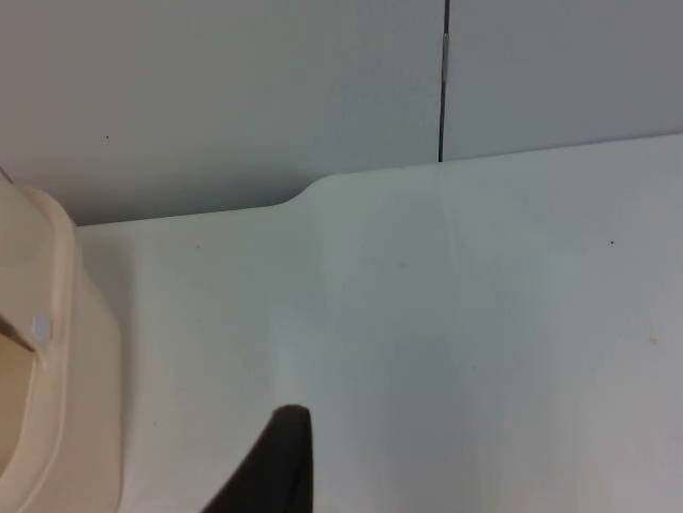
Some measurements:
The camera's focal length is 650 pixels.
I need to know which is nearer the camera, the spot at 492,16 or the spot at 265,257.
spot at 492,16
Where along the depth axis is the spot at 171,17, counting from the camera? Use millimeters.
458
Am I right that the spot at 416,123 is closer to the camera than the spot at 562,449, or not?
No
Depth to the spot at 308,330, please. Use millimeters.
537
Checking: how far is the spot at 171,17 from the spot at 308,330? Use millimeters.
255
So how far is the spot at 221,418 from the spot at 265,257? Use millimeters.
152
is the spot at 221,418 closer than 1000 mm to the camera
Yes
